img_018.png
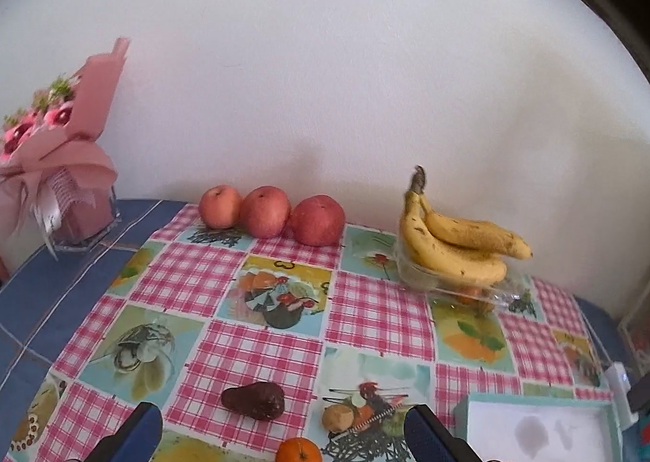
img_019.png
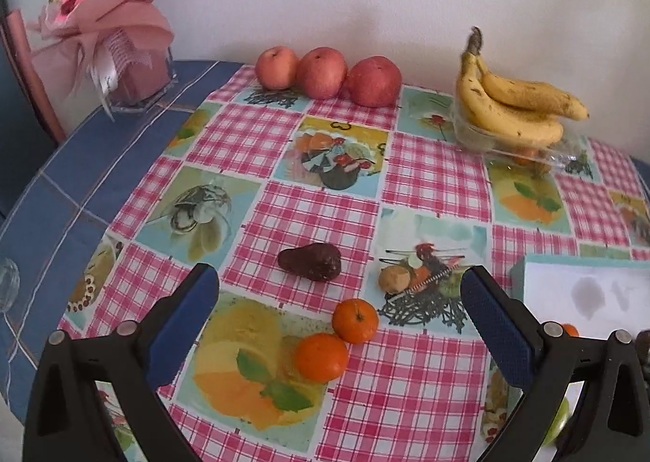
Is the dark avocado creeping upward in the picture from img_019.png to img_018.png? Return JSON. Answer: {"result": "no"}
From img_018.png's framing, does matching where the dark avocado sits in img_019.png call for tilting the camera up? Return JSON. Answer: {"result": "no"}
